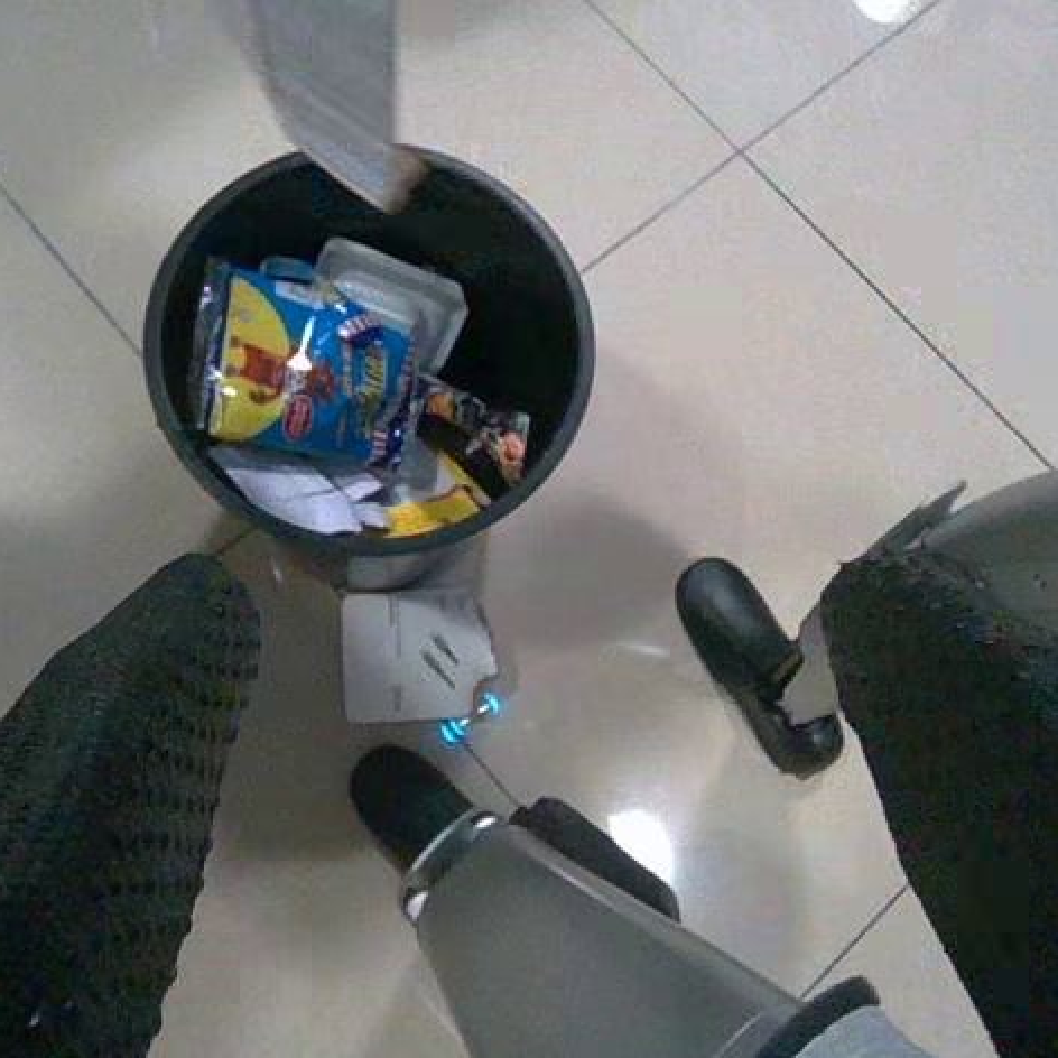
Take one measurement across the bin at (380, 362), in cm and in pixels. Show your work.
Actual span ≈ 24.6 cm
Edge pixels: (226, 186), (510, 510)
Span in pixels = √((510 − 226)² + (510 − 186)²) = 431 px
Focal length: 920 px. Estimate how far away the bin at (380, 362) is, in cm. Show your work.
Distance from the camera = focal length × actual span ÷ span in pixels = 920 × 24.6 ÷ 431 = 52.5 cm
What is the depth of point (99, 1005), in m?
0.067
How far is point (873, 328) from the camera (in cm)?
80.2
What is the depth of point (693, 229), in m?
0.808
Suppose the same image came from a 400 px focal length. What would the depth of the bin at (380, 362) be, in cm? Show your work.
Distance from the camera = focal length × actual span ÷ span in pixels = 400 × 24.6 ÷ 431 = 22.8 cm
